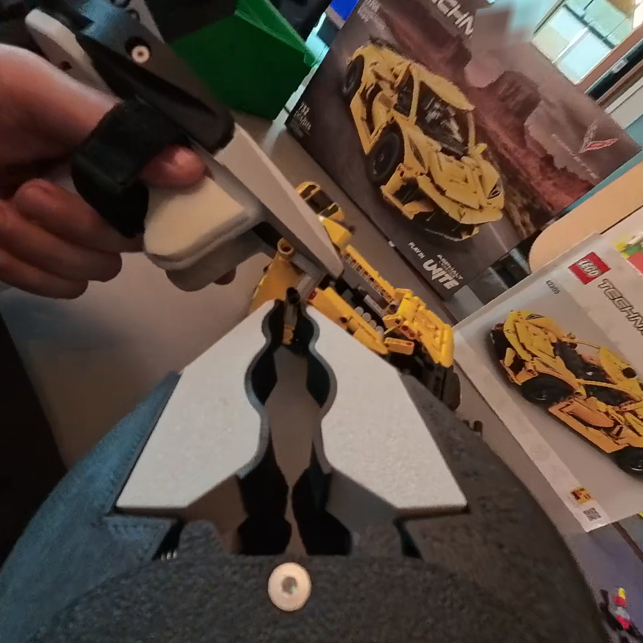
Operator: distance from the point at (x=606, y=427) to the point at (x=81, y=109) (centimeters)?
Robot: 51.6 centimetres
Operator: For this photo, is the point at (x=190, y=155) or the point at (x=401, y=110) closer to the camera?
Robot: The point at (x=190, y=155)
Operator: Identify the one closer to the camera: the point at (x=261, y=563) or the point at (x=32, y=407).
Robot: The point at (x=261, y=563)
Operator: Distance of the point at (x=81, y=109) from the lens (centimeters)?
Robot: 12.1 centimetres
